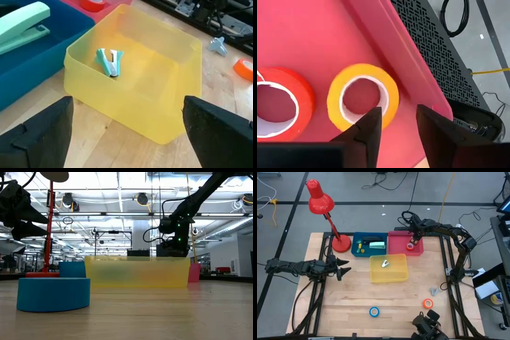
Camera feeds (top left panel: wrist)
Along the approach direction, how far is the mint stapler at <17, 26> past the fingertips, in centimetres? 22 cm
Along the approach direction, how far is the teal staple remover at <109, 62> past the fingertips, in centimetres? 24 cm
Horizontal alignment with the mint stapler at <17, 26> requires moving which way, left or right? left
